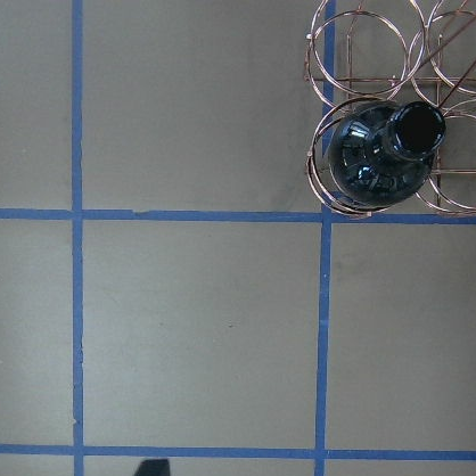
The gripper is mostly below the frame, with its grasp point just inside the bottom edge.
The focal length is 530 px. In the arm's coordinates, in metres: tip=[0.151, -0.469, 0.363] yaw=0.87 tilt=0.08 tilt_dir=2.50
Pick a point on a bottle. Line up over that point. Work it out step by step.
Bottle: pixel (372, 171)
Spot straight below the gripper: (304, 325)
Error right in the image ≈ 0.043 m
Error up in the image ≈ 0.121 m
Image right, in the arm's axes = (cos(yaw), sin(yaw)) = (cos(0.87), sin(0.87)) = (0.645, 0.764)
Image up, in the arm's axes = (-sin(yaw), cos(yaw)) = (-0.764, 0.645)
Move = error right × image right + error up × image up = 0.043 × (0.645, 0.764) + 0.121 × (-0.764, 0.645) = (-0.065, 0.111) m
Target = tip + move = (0.151, -0.469) + (-0.065, 0.111) = (0.086, -0.358) m
Length of the move = √((-0.065)² + 0.111²) = 0.129 m
Lined up before the move (within 0.02 m)? 0.129 ≥ 0.02, so no
